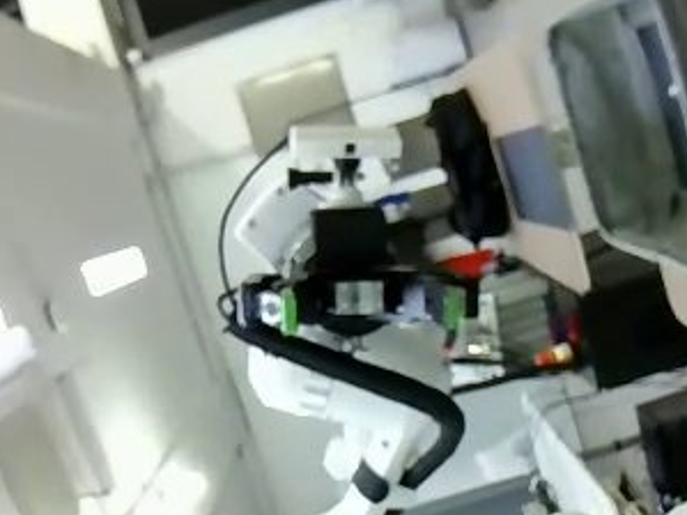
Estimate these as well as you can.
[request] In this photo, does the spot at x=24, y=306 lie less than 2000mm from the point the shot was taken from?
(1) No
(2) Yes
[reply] (1)
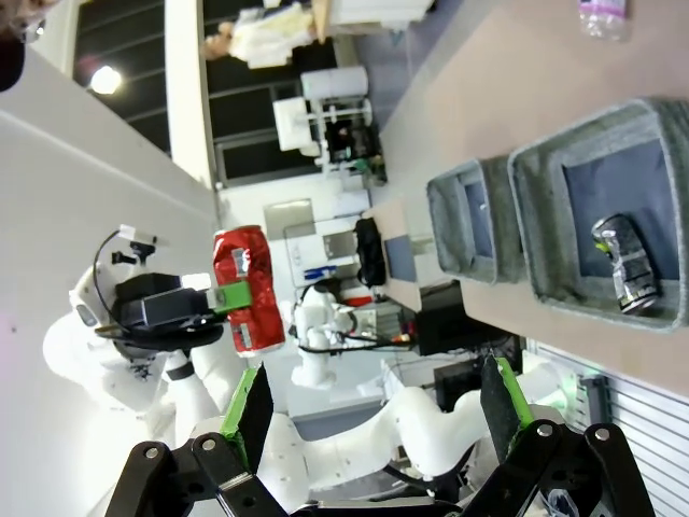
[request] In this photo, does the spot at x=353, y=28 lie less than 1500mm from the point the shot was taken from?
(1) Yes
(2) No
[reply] (2)
